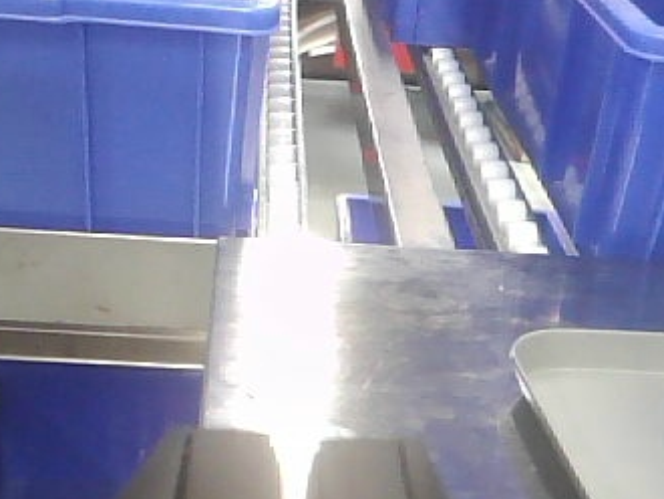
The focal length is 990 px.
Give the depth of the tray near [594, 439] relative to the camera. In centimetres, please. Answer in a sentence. That's 41.4 centimeters.
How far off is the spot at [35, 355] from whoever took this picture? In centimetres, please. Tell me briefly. Close to 63.6 centimeters.
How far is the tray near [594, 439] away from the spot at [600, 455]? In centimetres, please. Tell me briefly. 1.2 centimeters
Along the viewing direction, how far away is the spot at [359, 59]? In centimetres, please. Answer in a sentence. Its depth is about 88.3 centimeters.
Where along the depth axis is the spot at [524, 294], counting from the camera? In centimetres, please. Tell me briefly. Close to 54.3 centimeters.
